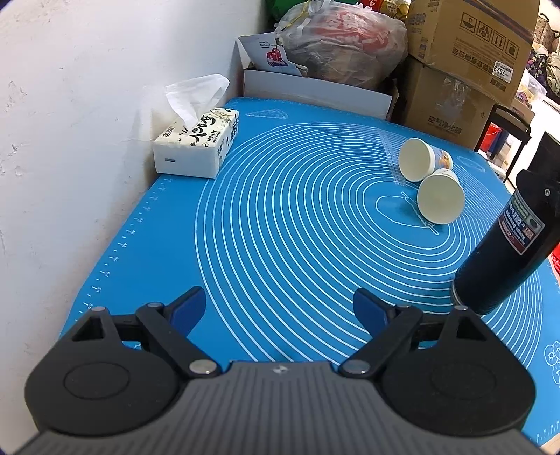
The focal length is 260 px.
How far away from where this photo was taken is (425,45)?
0.42 meters

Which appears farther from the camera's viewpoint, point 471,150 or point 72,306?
point 471,150

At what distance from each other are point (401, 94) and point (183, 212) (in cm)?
70.1

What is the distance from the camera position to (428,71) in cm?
50.2

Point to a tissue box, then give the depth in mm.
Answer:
(198,147), 302 mm

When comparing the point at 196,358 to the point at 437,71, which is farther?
the point at 437,71

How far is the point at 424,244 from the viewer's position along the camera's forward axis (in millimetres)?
293

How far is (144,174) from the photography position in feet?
1.04

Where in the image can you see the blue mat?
[280,245]

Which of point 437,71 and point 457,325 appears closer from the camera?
point 457,325

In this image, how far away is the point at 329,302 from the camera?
0.23 meters

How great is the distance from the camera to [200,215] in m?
0.29

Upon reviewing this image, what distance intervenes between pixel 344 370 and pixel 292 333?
0.15m

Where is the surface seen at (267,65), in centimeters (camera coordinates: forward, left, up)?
(53.8, 3.3, 39.0)

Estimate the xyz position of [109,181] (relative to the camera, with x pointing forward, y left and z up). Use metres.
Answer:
(0.249, 0.198, 0.055)

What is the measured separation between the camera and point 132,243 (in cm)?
25.1

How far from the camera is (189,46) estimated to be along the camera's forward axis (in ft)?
1.06

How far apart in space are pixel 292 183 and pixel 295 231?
0.286 ft

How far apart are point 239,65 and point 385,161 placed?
44.2cm
